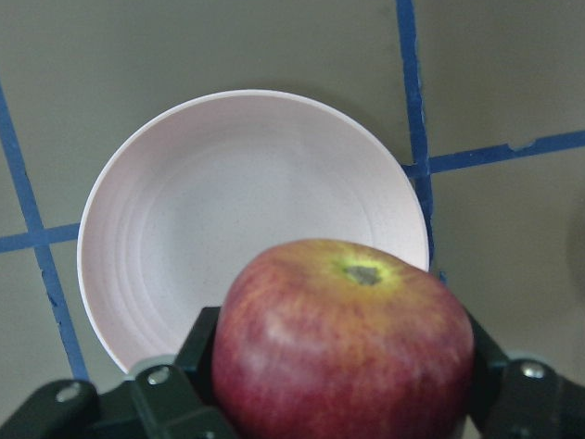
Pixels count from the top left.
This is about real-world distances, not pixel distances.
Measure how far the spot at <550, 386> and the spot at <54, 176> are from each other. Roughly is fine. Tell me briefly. It's about 27 centimeters.
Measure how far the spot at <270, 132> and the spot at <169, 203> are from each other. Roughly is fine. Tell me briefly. It's about 8 centimeters.
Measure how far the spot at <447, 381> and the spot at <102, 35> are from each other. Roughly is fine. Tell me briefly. It's about 25 centimeters.
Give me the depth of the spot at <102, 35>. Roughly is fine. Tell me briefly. 25 centimeters.
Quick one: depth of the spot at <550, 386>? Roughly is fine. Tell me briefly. I'd estimate 10 centimeters.
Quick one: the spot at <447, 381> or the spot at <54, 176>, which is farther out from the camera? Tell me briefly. the spot at <54, 176>
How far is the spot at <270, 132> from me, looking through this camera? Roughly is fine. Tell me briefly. Looks like 26 centimeters.
